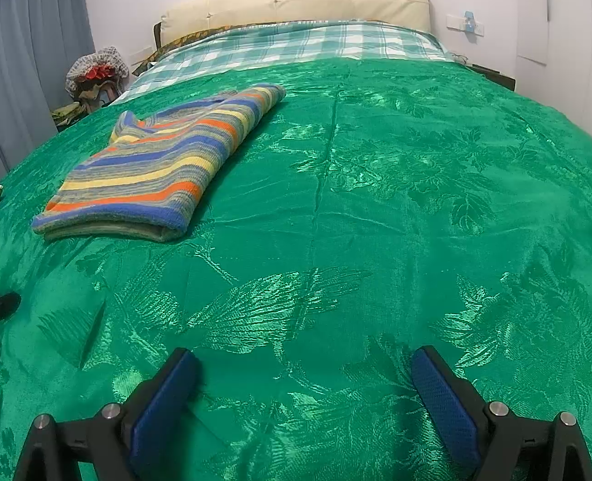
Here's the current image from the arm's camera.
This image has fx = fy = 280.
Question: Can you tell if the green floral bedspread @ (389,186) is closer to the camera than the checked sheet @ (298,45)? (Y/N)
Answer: Y

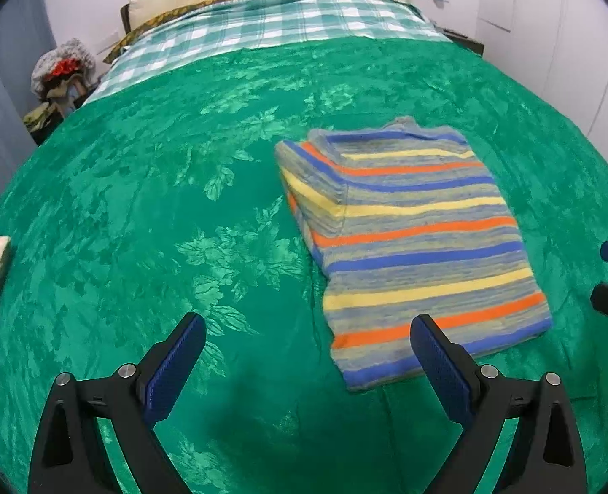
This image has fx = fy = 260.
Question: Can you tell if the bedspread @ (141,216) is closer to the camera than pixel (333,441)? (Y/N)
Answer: N

